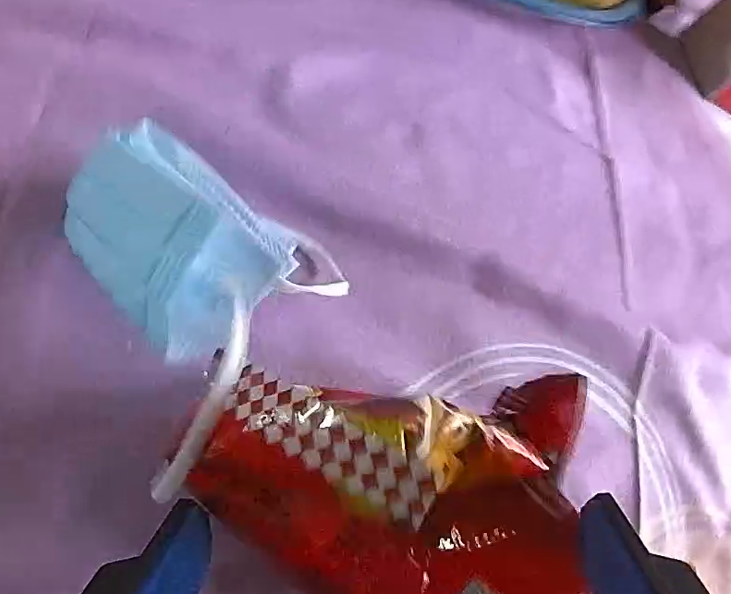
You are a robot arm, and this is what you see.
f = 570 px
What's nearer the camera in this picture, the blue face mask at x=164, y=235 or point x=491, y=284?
The blue face mask at x=164, y=235.
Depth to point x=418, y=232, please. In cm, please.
19.6 centimetres.
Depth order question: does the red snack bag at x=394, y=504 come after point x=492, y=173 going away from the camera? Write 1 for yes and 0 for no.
0
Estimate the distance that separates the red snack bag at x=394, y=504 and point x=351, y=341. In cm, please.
7.3 centimetres.
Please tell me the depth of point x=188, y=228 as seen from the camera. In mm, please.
126 millimetres.
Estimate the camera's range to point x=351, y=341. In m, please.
0.172 metres.
